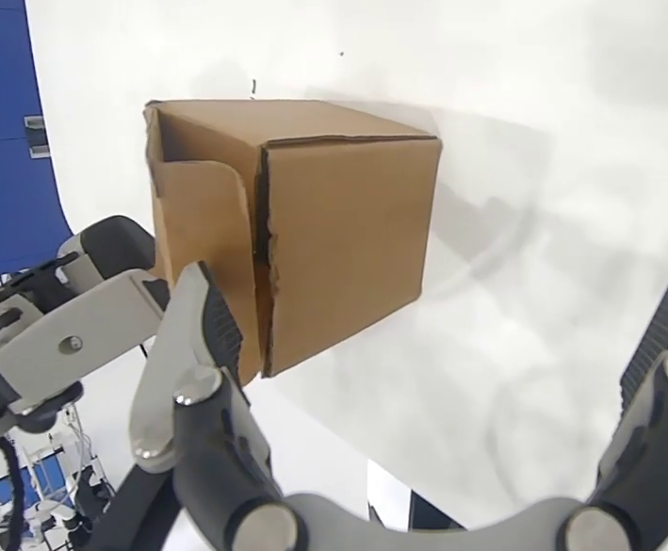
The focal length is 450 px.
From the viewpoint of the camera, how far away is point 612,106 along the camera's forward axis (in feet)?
0.413

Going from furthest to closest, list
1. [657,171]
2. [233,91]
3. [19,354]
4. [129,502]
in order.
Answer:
1. [233,91]
2. [19,354]
3. [657,171]
4. [129,502]

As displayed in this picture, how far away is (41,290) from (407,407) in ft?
0.602

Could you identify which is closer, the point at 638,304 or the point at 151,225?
the point at 638,304

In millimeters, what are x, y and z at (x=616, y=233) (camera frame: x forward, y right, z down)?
(137, 96, -14)

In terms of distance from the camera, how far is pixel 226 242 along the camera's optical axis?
0.128 metres

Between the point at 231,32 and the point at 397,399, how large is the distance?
23.3cm

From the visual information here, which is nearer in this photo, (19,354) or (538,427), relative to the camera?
(19,354)

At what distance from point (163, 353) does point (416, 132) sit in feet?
0.407

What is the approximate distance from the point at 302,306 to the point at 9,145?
3.985ft

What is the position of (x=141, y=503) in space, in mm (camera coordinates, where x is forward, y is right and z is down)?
(85, -32, 39)

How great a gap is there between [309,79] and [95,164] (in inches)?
14.53

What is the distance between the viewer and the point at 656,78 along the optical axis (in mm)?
114

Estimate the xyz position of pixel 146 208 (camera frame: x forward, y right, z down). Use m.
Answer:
(0.434, -0.165, -0.062)

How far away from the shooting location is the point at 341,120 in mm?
170

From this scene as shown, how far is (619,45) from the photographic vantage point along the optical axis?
119 mm

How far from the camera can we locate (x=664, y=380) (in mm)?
65

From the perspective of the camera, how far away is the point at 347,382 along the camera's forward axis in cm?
28.1

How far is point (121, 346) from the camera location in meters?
0.152

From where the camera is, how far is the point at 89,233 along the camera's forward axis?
250 mm

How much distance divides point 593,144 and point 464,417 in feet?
0.461

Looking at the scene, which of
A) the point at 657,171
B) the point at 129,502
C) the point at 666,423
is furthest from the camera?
the point at 657,171

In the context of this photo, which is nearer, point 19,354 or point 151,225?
point 19,354
